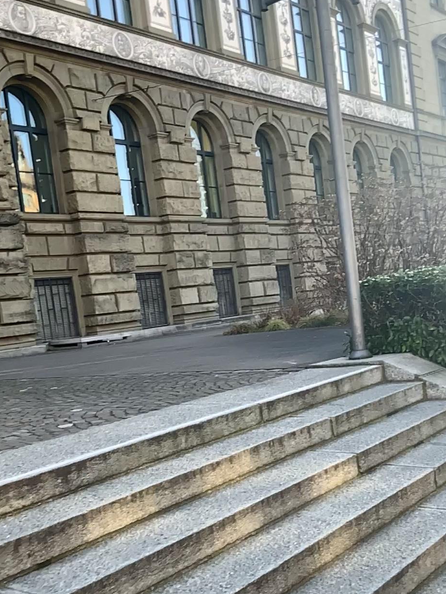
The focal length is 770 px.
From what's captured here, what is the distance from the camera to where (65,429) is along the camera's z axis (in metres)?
4.69

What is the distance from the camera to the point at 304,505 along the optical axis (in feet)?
12.9

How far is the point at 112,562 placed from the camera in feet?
9.95

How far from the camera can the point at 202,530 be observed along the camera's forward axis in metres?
3.47

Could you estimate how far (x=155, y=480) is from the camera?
12.3 feet

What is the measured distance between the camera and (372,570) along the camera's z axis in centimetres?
339

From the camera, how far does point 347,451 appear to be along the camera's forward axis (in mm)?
4607
